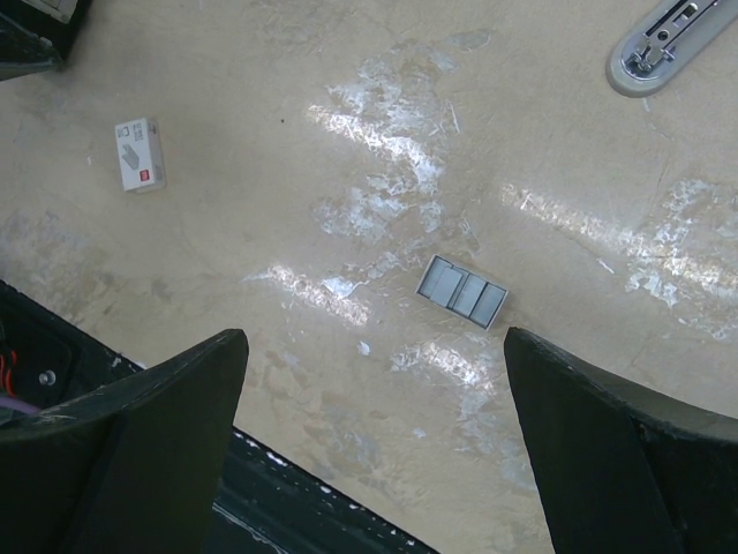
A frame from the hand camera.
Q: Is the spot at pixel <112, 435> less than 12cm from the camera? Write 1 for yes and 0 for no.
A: 1
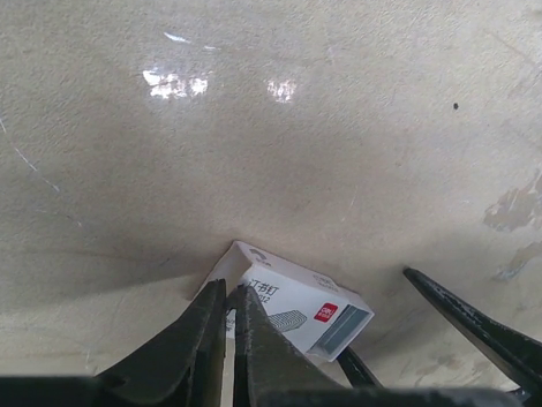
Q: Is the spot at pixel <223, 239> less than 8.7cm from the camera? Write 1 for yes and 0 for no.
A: 0
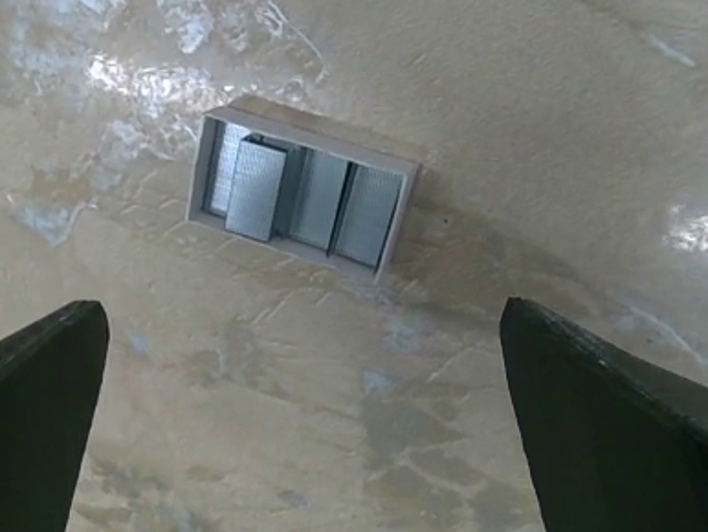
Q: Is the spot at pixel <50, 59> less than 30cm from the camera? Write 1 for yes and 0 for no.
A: 1
